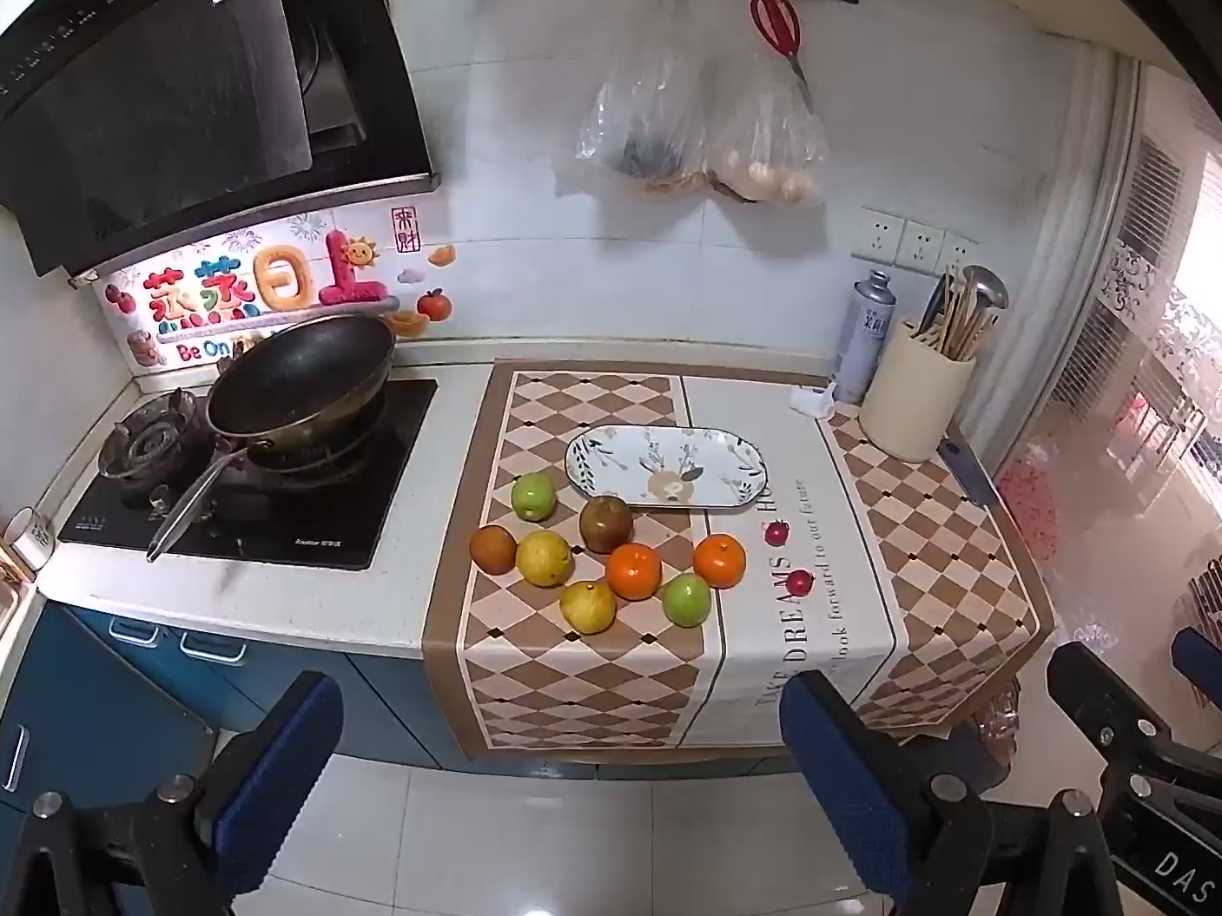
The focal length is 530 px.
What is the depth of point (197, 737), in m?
1.11
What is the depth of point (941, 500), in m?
0.68
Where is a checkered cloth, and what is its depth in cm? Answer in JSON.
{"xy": [581, 692], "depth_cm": 60.2}
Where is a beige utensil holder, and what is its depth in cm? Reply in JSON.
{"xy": [915, 401], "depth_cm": 66.7}
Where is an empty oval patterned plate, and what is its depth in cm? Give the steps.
Position in the image: (668, 468)
Edge pixels: (563, 463), (766, 471)
Size in the image = √((766 − 563)² + (471 − 463)²) = 203 px
Physical size ≈ 28.5 cm
Depth = focal length × physical size / size in the image = 530 × 28.5 / 203 = 74.4 cm
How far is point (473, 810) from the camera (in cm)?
110.9
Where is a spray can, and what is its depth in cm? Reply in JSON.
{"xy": [863, 336], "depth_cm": 74.7}
